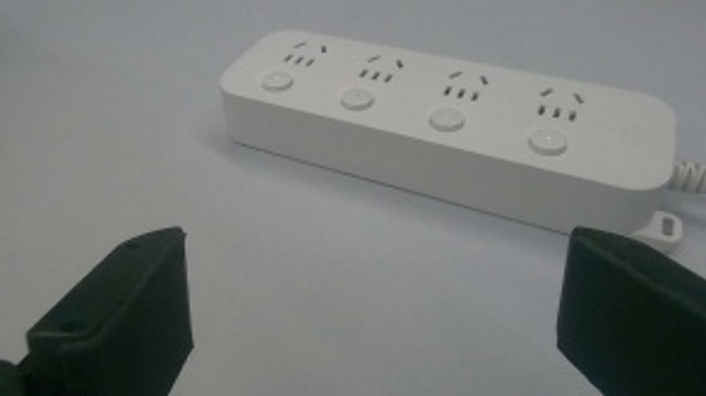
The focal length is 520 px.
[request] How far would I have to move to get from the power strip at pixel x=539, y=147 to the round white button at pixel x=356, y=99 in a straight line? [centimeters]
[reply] 8.0 centimeters
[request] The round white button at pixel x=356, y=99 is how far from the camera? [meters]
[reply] 0.235 meters
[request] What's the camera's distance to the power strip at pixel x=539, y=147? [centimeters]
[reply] 20.5 centimeters
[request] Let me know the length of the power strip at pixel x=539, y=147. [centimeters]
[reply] 19.0 centimeters
